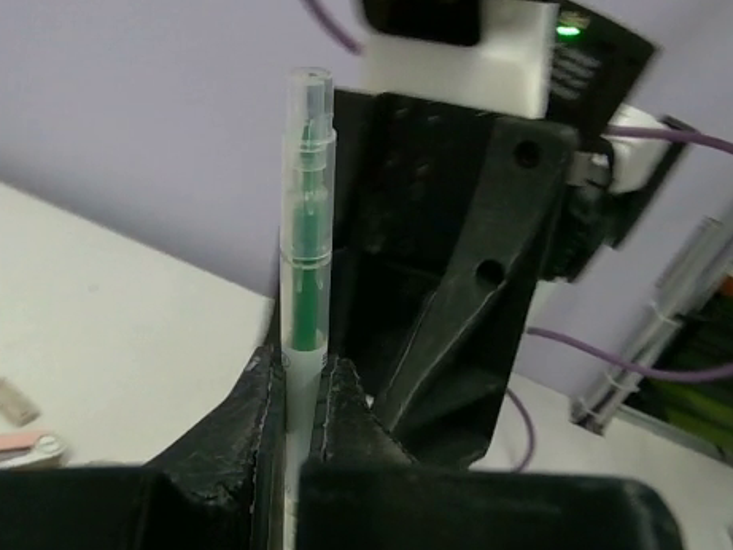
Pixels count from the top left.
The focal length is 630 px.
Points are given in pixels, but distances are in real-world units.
A straight line from the spot at (237, 124) to the spot at (240, 212) would be 11.5 cm long.
Seen from the camera, the spot at (535, 382) lies further off than the pen at (306, 231) by about 75.5 cm.
The spot at (678, 404) lies at roughly 258.2 cm from the camera.
The camera sees the spot at (372, 182) at a depth of 19.1 cm.
Relative to the camera, the spot at (240, 212) sits at a depth of 81.4 cm.
The spot at (237, 124) has a depth from the camera of 75.9 cm.
The estimated depth of the spot at (35, 347) from the camera is 60.7 cm.
